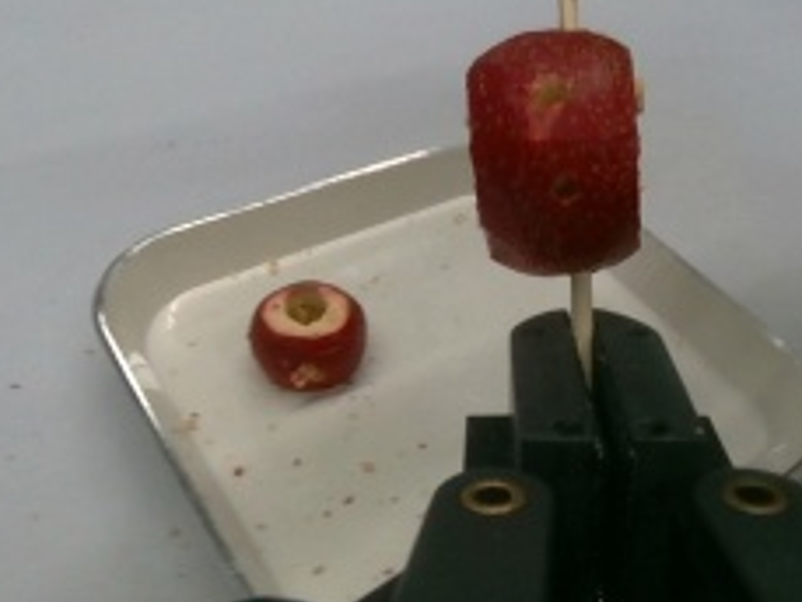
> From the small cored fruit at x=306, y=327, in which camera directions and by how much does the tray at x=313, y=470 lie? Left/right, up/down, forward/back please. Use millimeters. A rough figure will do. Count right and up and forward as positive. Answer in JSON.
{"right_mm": 4, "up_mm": -34, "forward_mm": -8}
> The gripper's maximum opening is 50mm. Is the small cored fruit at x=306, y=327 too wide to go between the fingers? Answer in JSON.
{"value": false}
